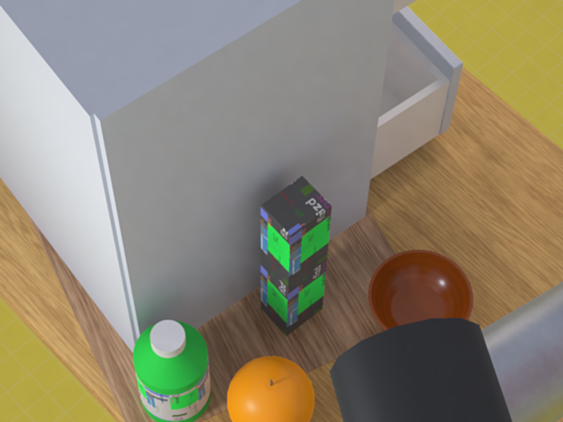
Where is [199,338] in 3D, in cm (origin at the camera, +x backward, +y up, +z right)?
(-124.3, -11.3, -7.2)

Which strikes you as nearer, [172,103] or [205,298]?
[172,103]

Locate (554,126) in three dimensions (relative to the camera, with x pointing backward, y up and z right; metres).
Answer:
(-2.471, 0.148, 0.479)

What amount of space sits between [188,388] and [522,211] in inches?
16.02

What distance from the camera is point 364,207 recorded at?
1395mm

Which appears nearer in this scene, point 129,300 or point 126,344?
point 129,300

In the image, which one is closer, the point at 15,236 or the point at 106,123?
the point at 106,123

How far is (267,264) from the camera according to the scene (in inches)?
49.76

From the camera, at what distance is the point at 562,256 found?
139.9 centimetres

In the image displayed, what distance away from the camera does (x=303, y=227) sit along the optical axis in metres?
1.176

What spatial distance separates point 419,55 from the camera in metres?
1.375

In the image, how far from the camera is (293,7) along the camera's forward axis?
101.2 cm

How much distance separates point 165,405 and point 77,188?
0.780 ft

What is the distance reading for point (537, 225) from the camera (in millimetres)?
1415

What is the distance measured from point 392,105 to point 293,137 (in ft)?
1.008

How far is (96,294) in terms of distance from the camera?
1.334 metres

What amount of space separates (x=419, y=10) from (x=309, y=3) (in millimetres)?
1598
